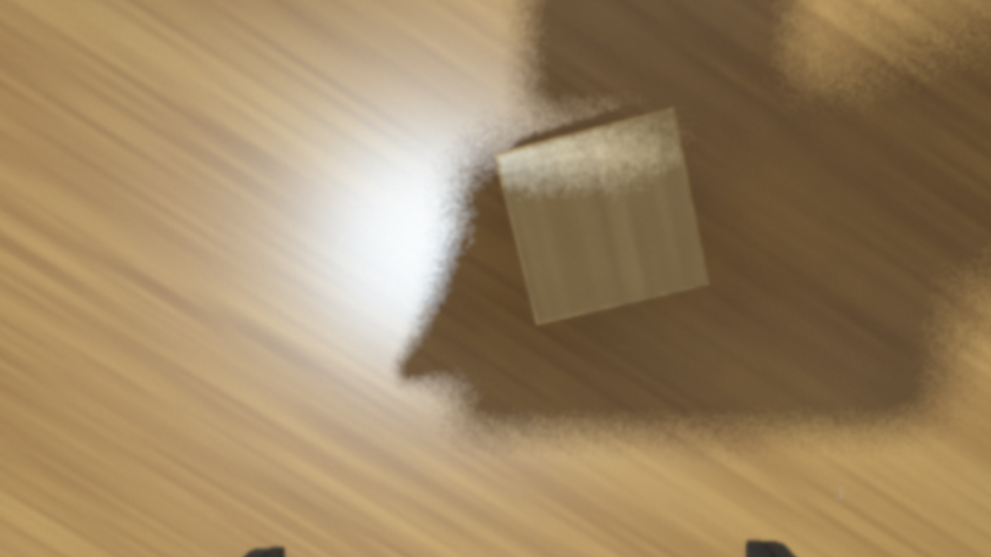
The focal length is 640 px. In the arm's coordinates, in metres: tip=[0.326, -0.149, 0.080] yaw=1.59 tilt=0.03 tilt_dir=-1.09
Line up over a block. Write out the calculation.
Block: pixel (604, 216)
Going straight down, the gripper lands at: (517, 398)
Gap right in the picture ≈ 0.017 m
Gap up in the picture ≈ 0.049 m
Picture right, in the arm's axes = (cos(yaw), sin(yaw)) = (cos(1.59), sin(1.59)) = (-0.019, 1.000)
Picture up, in the arm's axes = (-sin(yaw), cos(yaw)) = (-1.000, -0.019)
Move = gap right * picture right + gap up * picture up = 0.017 * (-0.019, 1.000) + 0.049 * (-1.000, -0.019) = (-0.049, 0.016) m
Goal = tip + move = (0.326, -0.149) + (-0.049, 0.016) = (0.277, -0.133) m
Distance to move = sqrt((-0.049)^2 + 0.016^2) = 0.052 m
Lined up before the move (within 0.02 m)? 0.052 >= 0.02, so no
